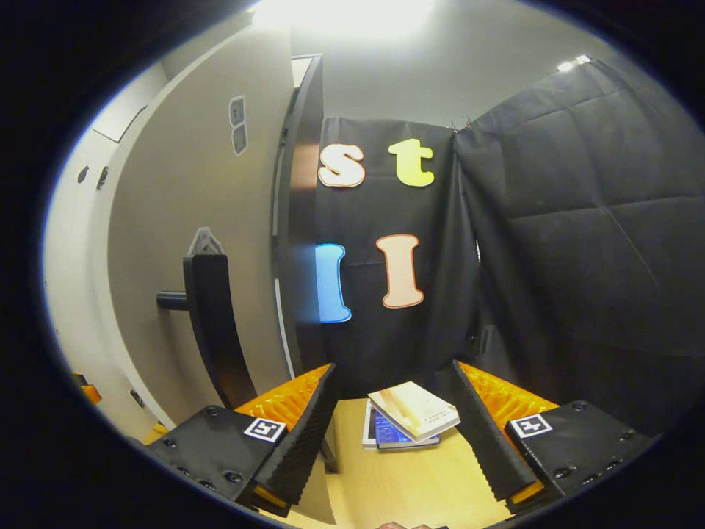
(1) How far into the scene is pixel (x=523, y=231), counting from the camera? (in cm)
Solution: Around 57.5 centimeters
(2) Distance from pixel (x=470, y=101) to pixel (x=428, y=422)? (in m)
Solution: Around 1.686 meters
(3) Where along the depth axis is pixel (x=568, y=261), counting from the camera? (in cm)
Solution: Around 41.4 centimeters
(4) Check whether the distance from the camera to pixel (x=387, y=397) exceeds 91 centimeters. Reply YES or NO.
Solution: NO
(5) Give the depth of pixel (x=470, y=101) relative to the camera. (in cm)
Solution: Around 90.6 centimeters
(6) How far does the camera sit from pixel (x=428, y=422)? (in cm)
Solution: Around 45.0 centimeters
